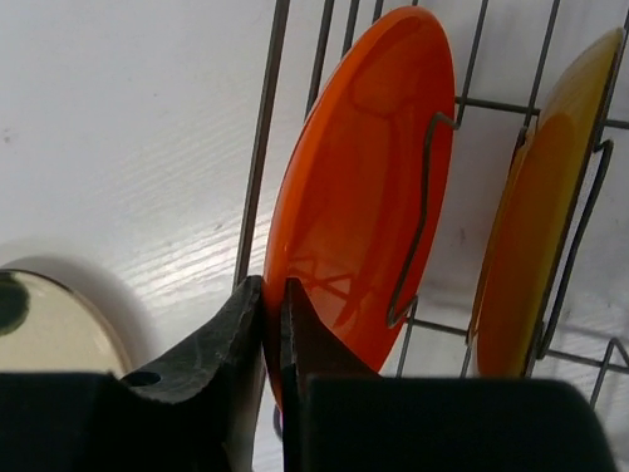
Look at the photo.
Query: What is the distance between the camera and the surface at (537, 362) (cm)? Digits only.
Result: 25.5
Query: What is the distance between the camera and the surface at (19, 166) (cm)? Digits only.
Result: 29.8
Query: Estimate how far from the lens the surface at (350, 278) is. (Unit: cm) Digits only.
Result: 18.8
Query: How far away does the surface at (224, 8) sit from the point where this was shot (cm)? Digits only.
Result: 26.3
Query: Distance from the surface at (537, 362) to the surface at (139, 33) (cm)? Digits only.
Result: 27.8
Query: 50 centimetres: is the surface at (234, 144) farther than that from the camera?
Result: Nope.
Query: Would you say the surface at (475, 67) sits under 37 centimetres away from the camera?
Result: Yep.
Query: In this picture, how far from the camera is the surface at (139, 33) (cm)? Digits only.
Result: 27.2
